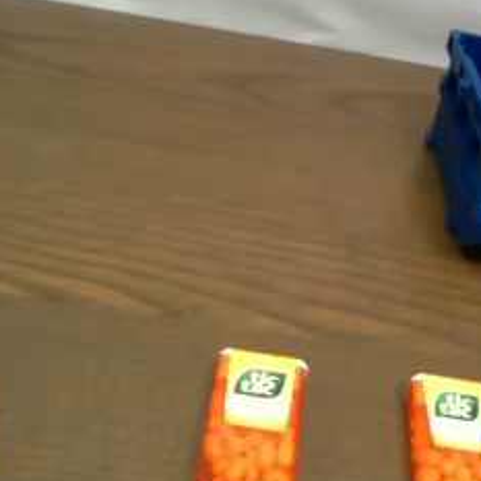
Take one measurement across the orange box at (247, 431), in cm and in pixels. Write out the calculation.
True size: about 3.7 cm
Edge pixels: (206, 425), (298, 440)
Size in the image = sqrt((298 - 206)^2 + (440 - 425)^2) = 93 px
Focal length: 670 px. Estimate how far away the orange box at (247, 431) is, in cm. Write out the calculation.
Depth = focal length * true size / size in the image = 670 * 3.7 / 93 = 26.7 cm
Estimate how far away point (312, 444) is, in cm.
27.4
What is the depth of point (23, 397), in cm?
26.8
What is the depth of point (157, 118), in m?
0.463
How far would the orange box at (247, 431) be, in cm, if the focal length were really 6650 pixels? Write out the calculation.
Depth = focal length * true size / size in the image = 6650 * 3.7 / 93 = 264.6 cm
